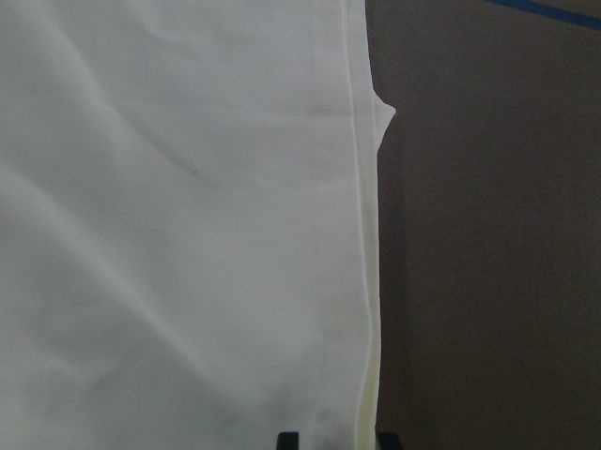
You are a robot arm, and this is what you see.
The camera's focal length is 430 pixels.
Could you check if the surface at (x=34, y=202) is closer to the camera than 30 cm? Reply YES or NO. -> YES
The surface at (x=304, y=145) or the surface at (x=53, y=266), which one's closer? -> The surface at (x=53, y=266)
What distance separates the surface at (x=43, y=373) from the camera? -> Approximately 15.9 cm
